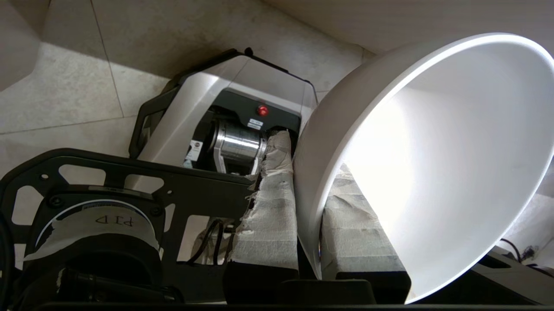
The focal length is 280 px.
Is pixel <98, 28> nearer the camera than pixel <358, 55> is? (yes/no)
yes
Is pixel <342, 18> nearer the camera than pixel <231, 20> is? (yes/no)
yes
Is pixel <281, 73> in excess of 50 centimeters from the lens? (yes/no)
yes
